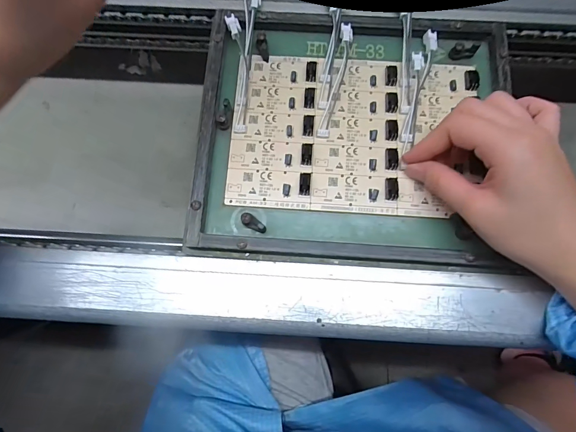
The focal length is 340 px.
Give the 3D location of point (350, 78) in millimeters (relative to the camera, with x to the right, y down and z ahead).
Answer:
(51, -113, 284)

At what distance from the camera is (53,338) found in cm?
102.4

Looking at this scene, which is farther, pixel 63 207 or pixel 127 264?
pixel 63 207

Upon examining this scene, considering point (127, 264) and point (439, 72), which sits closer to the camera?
point (127, 264)

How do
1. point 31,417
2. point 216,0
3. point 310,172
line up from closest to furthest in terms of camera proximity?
point 310,172, point 216,0, point 31,417

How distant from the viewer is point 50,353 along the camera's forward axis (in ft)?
3.32

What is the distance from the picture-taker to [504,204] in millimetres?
203

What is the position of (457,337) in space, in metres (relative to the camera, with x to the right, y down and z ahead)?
(0.114, 0.082, 0.232)

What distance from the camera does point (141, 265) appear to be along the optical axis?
24.4 cm

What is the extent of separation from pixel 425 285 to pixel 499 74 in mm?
179

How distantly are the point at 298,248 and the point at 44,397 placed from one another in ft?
3.66

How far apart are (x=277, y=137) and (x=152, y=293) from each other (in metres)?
0.15

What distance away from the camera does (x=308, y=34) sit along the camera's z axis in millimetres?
292

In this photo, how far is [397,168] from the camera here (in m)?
0.26

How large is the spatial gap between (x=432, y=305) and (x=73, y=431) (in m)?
1.11

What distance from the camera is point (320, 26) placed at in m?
0.29

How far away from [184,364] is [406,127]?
0.42 metres

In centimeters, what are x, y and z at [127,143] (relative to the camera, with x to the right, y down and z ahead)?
(-19.2, -8.6, 41.2)

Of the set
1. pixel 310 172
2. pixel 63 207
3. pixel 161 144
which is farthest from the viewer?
pixel 161 144

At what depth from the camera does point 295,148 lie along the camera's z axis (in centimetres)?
27.0

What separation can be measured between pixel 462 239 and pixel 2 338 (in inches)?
49.53

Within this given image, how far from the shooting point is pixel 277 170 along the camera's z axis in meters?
0.27

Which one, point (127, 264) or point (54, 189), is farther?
point (54, 189)
